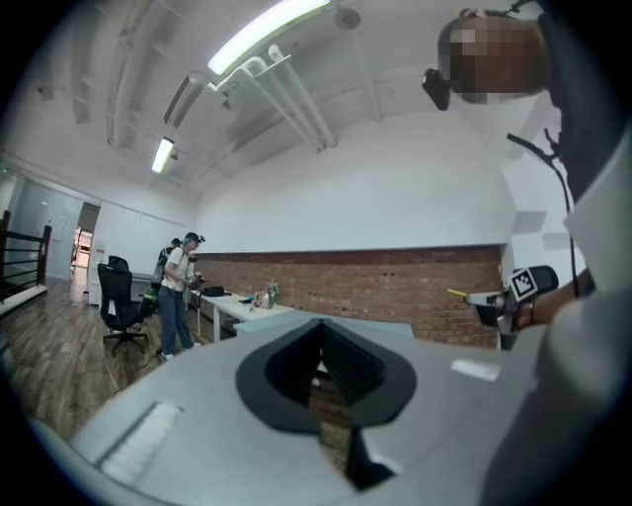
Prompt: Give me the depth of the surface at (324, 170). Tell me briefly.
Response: Seen from the camera, the surface at (324, 170) lies at a depth of 164.8 cm.

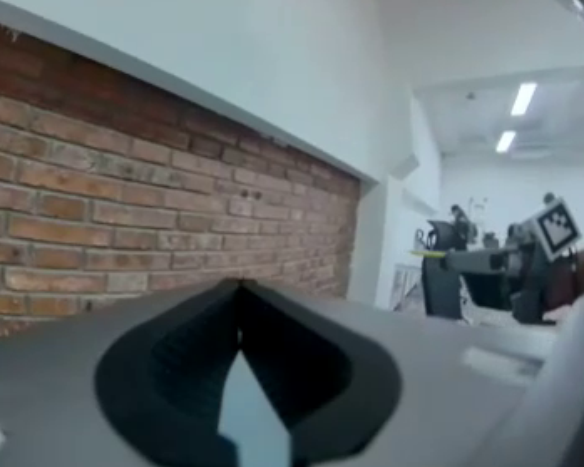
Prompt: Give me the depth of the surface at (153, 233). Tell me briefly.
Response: Seen from the camera, the surface at (153, 233) lies at a depth of 60.8 cm.

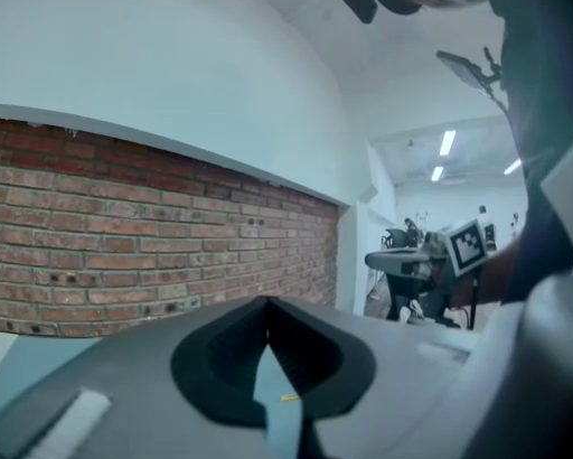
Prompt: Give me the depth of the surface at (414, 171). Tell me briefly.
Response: Seen from the camera, the surface at (414, 171) lies at a depth of 417.4 cm.

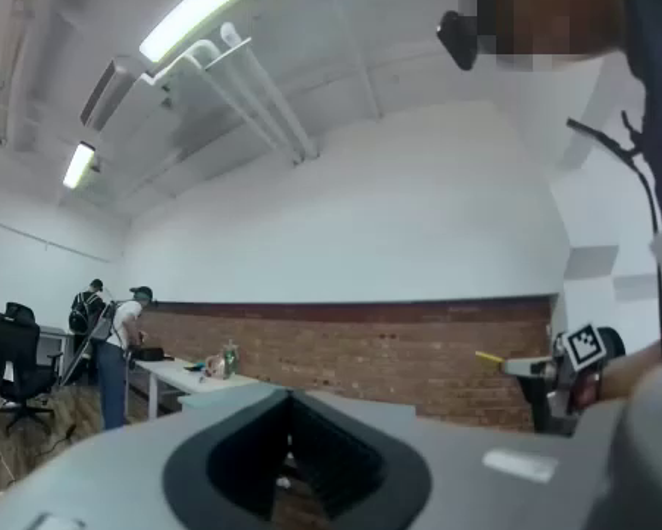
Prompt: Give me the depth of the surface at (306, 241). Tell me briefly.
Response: Seen from the camera, the surface at (306, 241) lies at a depth of 172.8 cm.

